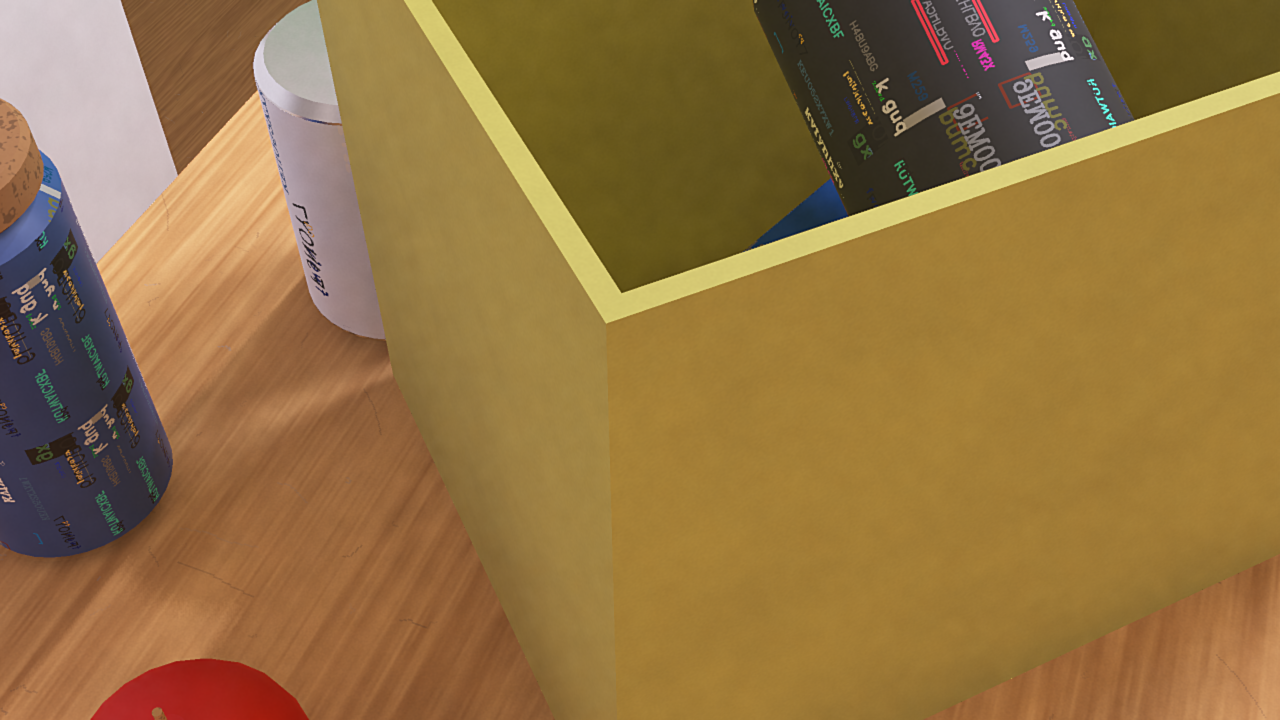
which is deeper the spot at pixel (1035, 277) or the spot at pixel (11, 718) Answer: spot at pixel (11, 718)
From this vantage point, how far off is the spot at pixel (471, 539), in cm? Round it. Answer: 46
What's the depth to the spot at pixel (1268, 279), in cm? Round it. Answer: 32
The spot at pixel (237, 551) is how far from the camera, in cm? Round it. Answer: 46
